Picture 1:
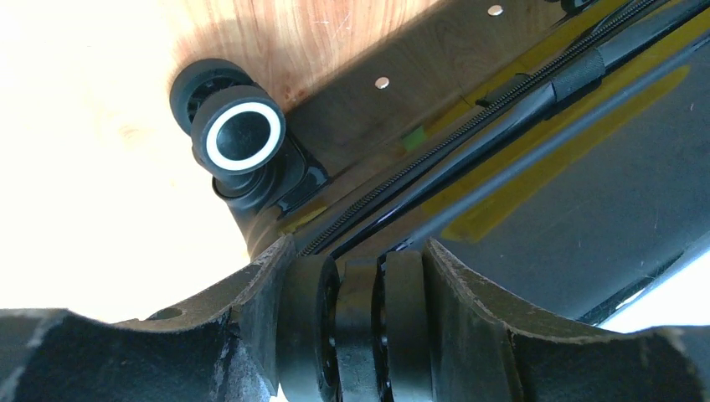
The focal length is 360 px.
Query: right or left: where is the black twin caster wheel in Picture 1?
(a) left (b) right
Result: (a) left
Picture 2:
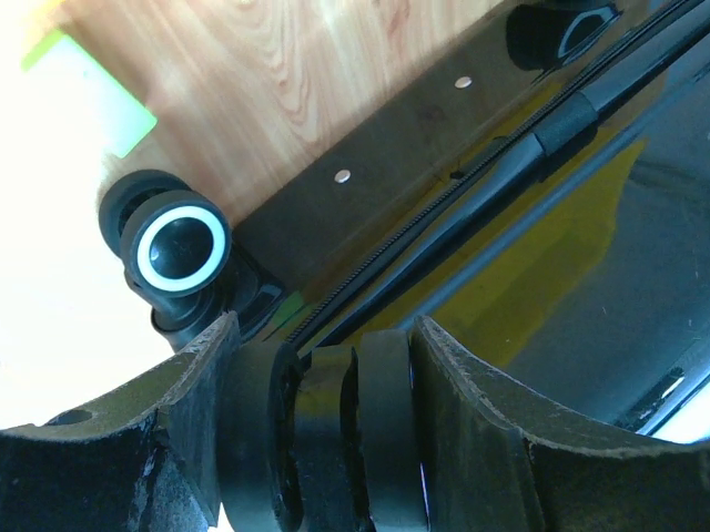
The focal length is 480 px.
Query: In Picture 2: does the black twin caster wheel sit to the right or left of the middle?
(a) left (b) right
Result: (a) left
